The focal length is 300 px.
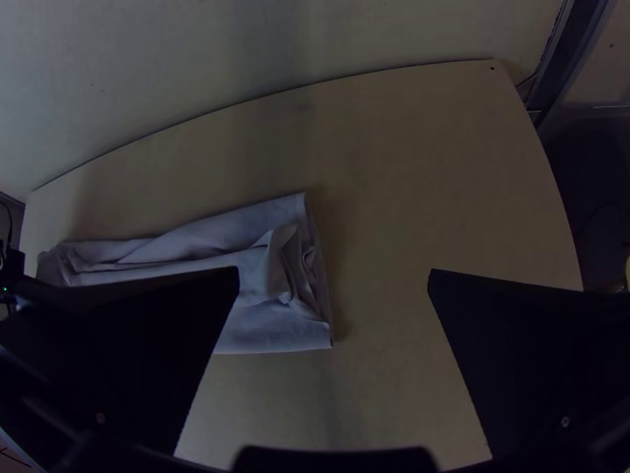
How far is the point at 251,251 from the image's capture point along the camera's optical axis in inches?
12.60

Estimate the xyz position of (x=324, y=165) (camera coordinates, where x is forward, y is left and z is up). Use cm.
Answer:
(36.5, -1.1, 8.8)

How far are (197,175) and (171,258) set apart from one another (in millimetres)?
128

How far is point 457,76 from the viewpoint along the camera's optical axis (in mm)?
347

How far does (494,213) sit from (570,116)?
0.478m

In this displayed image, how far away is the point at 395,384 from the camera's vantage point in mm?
288

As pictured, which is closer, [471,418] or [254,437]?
[471,418]

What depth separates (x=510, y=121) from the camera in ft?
1.030

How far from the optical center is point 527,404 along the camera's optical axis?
0.168ft

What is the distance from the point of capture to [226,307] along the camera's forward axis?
0.100 m

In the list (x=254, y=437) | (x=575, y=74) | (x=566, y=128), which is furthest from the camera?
(x=566, y=128)

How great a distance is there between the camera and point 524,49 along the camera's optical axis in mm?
320

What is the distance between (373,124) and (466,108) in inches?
5.16

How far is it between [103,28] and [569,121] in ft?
3.026

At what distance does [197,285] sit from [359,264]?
260mm

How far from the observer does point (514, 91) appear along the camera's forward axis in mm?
320

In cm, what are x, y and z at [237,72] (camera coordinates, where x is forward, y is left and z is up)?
(38.1, 11.7, 23.5)

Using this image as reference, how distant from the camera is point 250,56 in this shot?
355 mm

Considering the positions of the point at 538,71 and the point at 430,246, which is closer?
the point at 430,246

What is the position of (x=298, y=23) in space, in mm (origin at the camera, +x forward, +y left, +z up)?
(308, 25, 265)

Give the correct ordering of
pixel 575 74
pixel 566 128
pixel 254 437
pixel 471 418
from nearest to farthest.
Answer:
1. pixel 471 418
2. pixel 254 437
3. pixel 575 74
4. pixel 566 128

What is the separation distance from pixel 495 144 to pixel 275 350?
363 millimetres

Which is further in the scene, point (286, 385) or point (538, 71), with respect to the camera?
point (538, 71)
